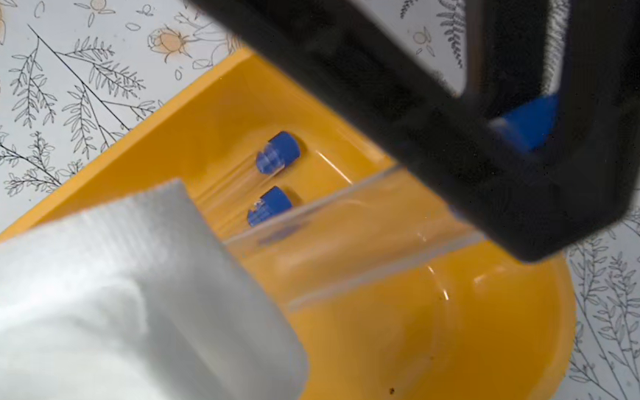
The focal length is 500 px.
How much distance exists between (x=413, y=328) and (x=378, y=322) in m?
0.016

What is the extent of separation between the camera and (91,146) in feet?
0.791

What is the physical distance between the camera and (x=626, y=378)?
0.896ft

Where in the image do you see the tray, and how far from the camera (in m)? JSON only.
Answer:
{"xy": [443, 376], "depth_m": 0.242}

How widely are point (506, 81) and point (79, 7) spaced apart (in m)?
0.258

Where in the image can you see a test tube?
[353,237]

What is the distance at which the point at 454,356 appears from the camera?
246 mm

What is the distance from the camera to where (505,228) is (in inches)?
2.86

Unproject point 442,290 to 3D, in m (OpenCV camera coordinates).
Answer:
(0.055, 0.041, 0.260)

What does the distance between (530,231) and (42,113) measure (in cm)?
24.6

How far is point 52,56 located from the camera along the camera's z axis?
0.825ft

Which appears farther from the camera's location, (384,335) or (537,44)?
(384,335)

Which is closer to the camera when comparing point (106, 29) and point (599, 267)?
point (106, 29)

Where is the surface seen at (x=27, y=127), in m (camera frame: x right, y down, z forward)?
(-0.154, -0.036, 0.236)

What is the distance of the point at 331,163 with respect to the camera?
0.265 meters

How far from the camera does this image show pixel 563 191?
0.072 metres

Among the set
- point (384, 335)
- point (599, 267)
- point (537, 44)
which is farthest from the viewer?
point (599, 267)

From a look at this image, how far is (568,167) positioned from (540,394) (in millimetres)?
140

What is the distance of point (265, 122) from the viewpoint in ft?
0.827
